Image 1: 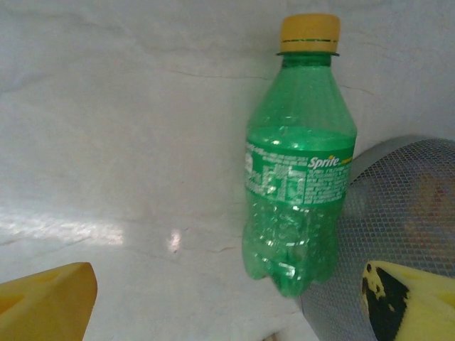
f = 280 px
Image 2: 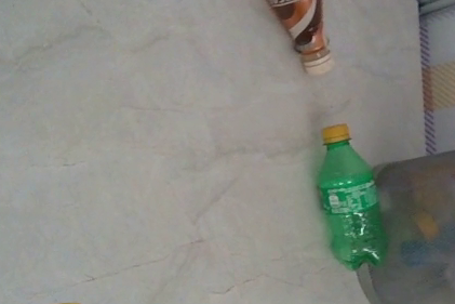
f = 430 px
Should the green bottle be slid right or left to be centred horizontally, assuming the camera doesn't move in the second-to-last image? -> Left
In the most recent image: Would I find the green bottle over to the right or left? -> Right
